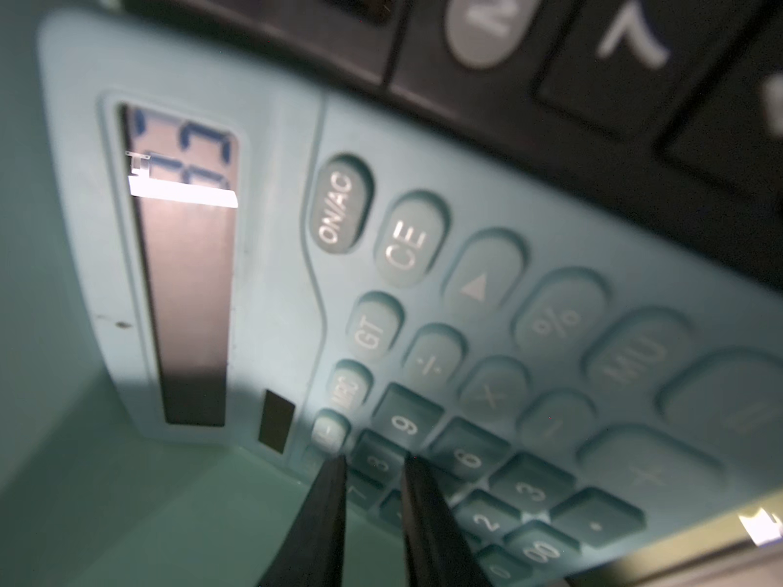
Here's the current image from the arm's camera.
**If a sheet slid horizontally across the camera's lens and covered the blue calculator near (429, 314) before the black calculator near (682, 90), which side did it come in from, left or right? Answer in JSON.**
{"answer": "left"}

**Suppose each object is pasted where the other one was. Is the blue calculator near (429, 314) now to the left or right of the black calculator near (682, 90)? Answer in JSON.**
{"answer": "right"}

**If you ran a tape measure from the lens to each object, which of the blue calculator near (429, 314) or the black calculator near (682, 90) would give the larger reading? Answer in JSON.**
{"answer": "the blue calculator"}

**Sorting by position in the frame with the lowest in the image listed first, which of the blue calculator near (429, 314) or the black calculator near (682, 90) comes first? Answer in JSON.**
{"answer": "the blue calculator"}

